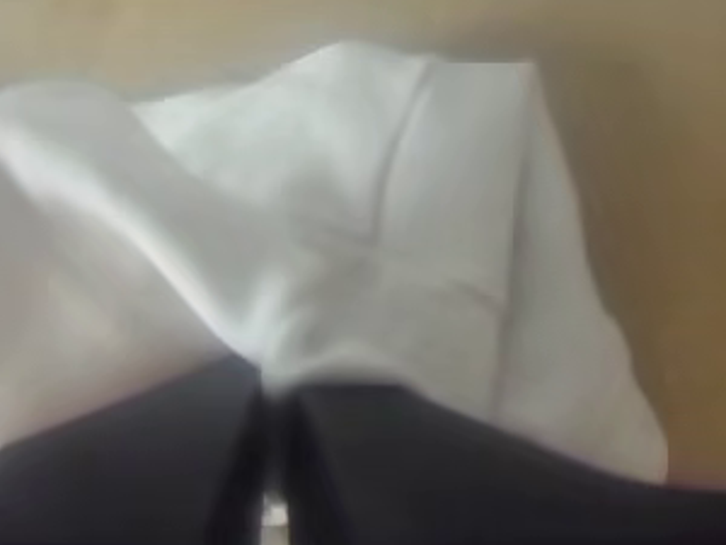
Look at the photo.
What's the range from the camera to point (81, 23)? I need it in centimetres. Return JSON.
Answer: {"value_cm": 30.9}
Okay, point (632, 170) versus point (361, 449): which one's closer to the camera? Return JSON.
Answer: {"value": "point (361, 449)"}
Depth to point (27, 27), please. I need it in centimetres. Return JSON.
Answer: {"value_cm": 31.9}
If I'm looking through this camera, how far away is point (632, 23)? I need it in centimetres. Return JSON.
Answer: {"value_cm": 23.4}
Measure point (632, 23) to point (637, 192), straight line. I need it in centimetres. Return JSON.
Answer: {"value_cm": 5.7}
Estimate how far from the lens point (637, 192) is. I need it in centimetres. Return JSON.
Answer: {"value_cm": 21.5}
